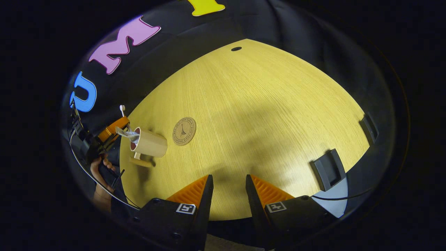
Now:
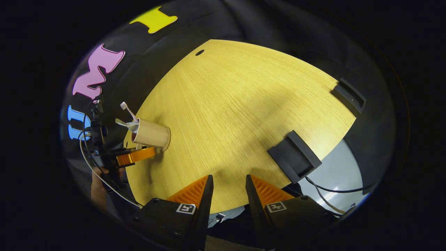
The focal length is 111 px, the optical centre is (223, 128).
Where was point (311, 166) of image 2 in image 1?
[338, 178]
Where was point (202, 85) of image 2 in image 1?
[245, 83]
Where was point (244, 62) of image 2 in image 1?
[292, 73]
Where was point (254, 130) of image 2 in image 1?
[301, 143]
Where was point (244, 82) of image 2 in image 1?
[294, 93]
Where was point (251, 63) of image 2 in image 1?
[299, 76]
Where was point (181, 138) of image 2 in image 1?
[211, 135]
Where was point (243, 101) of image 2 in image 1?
[293, 112]
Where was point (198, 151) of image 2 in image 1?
[233, 153]
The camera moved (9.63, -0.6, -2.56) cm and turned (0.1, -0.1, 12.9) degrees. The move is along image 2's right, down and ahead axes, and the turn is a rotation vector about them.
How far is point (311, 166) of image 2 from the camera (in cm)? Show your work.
Same point in image 1: (338, 178)
Lens distortion: too large to triangulate
Estimated depth ≈ 11.3 cm
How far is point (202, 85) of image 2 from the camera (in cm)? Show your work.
Same point in image 1: (245, 83)
Lens distortion: too large to triangulate
Estimated depth ≈ 33.0 cm
